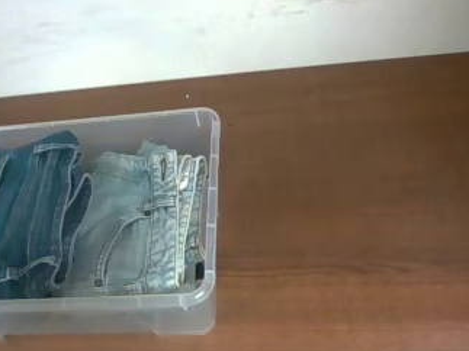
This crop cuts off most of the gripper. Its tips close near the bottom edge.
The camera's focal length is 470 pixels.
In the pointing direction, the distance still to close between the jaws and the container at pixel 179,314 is 32.6 cm.
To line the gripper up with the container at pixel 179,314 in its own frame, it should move 3.7 cm left and 27.2 cm down.
